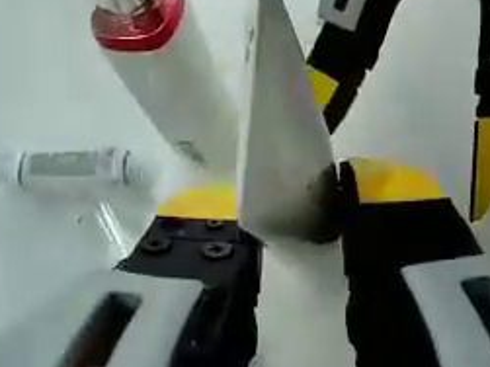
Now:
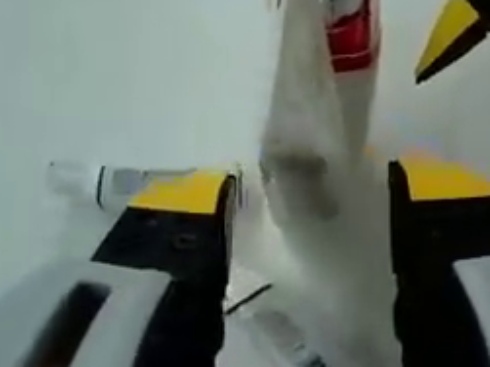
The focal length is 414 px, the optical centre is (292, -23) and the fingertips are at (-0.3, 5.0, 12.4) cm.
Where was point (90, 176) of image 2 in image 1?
[14, 161]
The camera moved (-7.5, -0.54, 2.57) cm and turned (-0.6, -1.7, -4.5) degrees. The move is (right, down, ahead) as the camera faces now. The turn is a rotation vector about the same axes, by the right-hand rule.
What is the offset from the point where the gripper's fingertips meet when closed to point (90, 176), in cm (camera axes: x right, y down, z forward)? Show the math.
Match in image 1: (14, 161)
Lens distortion: too large to triangulate
Depth by eye ≈ 19.9 cm
Right of the camera ≈ -11.7 cm
Down from the camera ≈ 11.6 cm
Offset = (right, down, depth) - fingertips = (-11.7, 11.6, 19.9) - (-0.3, 5.0, 12.4) = (-11.4, 6.6, 7.5) cm
Between the fingers? no
